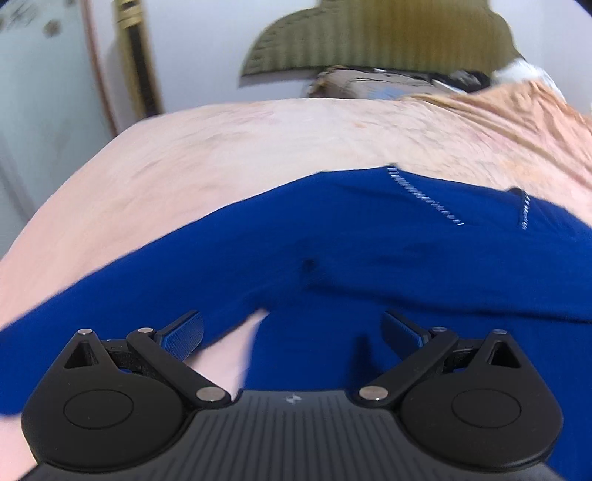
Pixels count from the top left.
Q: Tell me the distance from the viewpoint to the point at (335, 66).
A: Roughly 113.4 centimeters from the viewpoint.
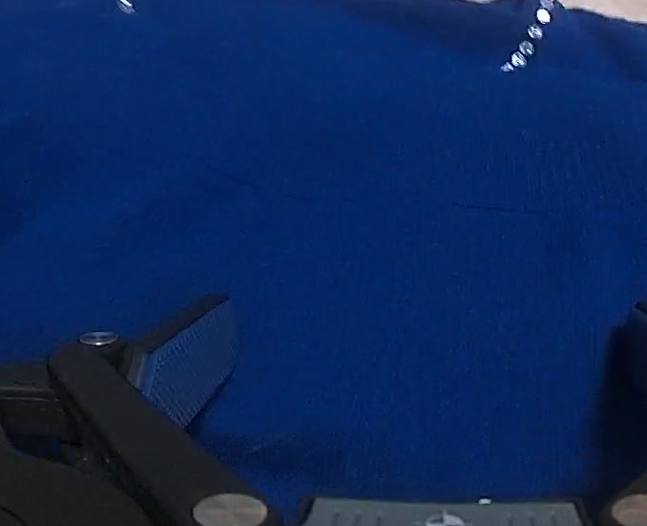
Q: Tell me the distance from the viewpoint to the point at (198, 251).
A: Roughly 18.1 centimeters from the viewpoint.
